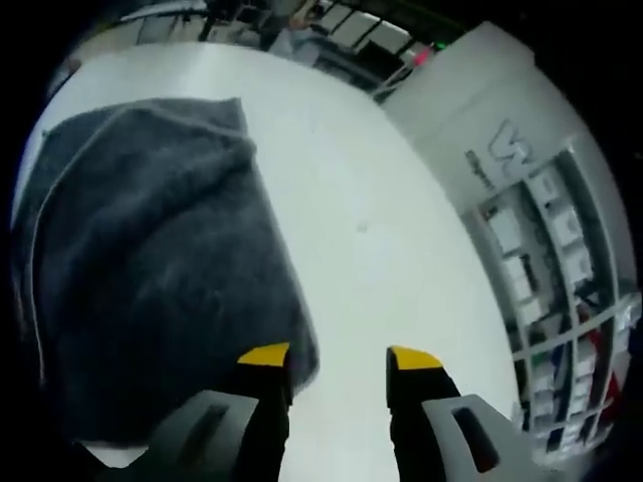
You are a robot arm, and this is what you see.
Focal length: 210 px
the surface at column 377, row 289 distance to camera	26.4 cm
the surface at column 168, row 298 distance to camera	11.9 cm
the surface at column 319, row 257 distance to camera	23.3 cm
the surface at column 292, row 408 distance to camera	14.2 cm
the surface at column 268, row 153 distance to camera	25.9 cm
the surface at column 284, row 179 distance to camera	25.4 cm
depth of the surface at column 336, row 326	20.5 cm
